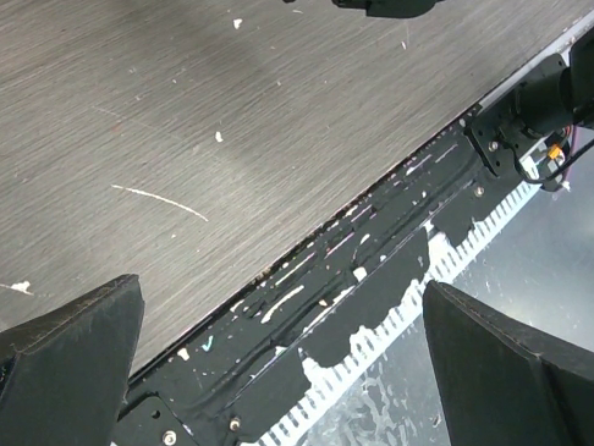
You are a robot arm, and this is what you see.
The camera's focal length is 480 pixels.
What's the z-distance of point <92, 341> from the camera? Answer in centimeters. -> Roughly 10.7 centimeters.
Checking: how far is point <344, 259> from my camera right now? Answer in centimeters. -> Roughly 44.6 centimeters.
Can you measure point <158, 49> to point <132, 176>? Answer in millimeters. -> Roughly 108 millimeters.
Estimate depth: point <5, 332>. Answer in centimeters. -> Roughly 9.4 centimeters.
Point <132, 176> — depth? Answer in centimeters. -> Roughly 37.1 centimeters.
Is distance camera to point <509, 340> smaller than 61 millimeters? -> No.
